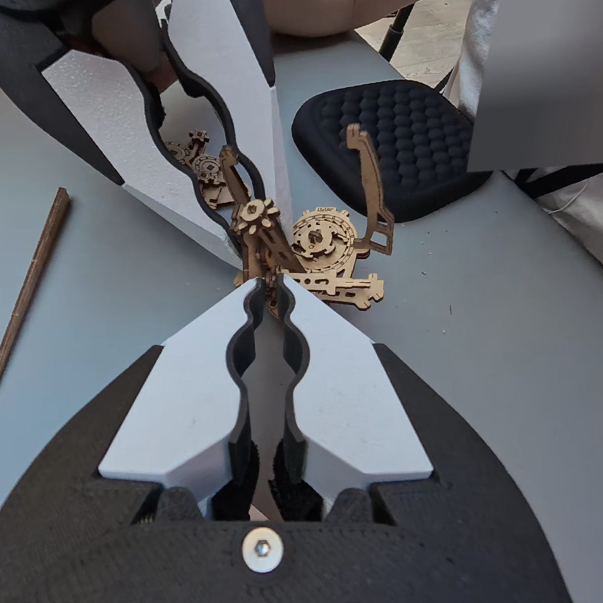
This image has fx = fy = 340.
distance to the point at column 442, row 59 minus distance to the point at column 294, row 202 - 185.3 cm
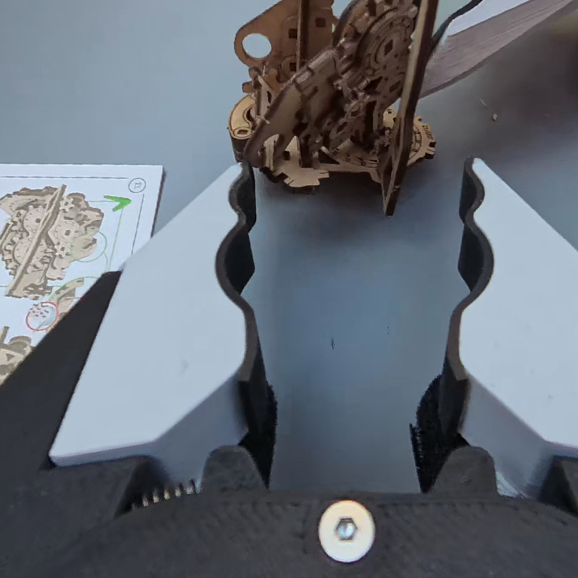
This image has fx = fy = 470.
distance to the point at column 381, row 282 minus distance to the point at column 289, row 11 - 3.7 cm
